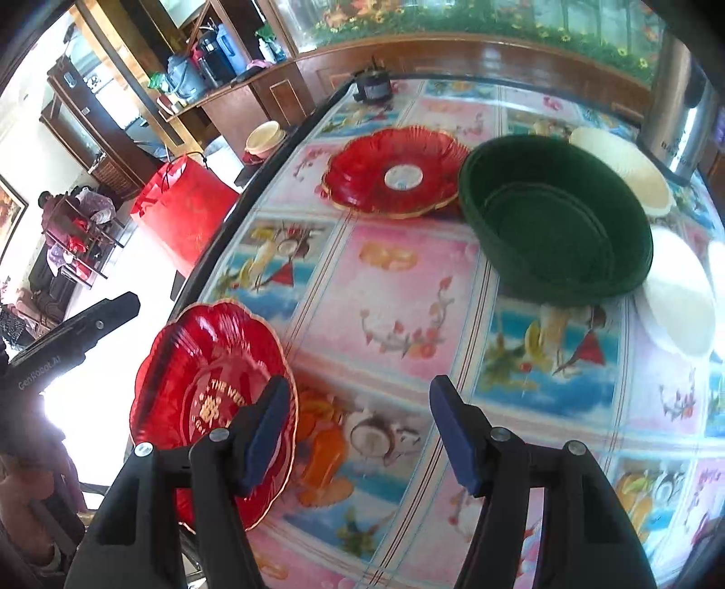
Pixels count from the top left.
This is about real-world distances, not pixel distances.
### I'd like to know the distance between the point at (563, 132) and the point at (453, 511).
18.4 inches

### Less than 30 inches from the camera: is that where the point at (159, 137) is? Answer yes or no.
No

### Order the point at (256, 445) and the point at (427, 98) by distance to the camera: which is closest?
The point at (256, 445)

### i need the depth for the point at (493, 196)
9.0 inches

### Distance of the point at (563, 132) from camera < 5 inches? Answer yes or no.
No

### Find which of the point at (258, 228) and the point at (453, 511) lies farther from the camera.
The point at (258, 228)

